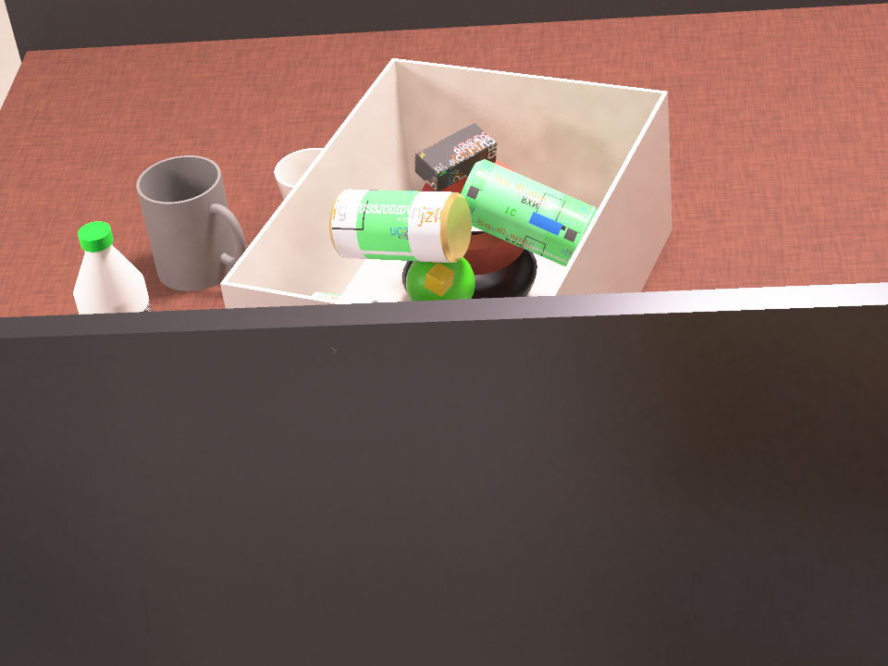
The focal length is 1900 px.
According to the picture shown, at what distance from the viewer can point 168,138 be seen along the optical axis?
88.33 inches

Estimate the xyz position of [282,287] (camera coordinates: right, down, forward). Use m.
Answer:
(-0.155, -0.044, 1.833)

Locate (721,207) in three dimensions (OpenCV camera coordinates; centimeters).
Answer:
(29.4, -13.3, 202.4)

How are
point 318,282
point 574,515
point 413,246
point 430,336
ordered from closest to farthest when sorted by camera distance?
point 430,336
point 574,515
point 413,246
point 318,282

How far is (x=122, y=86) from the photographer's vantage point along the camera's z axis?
2348 mm

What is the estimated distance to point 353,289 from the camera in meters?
1.97

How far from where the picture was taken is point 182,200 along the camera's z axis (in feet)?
6.67

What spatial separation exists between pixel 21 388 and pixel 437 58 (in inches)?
49.61

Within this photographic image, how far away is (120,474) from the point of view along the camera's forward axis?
1184mm

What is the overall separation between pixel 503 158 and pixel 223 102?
0.44 metres

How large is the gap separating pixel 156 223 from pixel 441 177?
0.30 m

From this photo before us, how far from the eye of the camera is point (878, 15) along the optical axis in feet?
7.54

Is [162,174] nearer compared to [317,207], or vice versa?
[317,207]

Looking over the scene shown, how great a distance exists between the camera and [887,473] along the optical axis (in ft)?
3.74

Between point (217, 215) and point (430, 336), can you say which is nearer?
point (430, 336)

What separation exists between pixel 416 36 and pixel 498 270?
523 mm

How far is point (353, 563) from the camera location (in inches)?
48.05
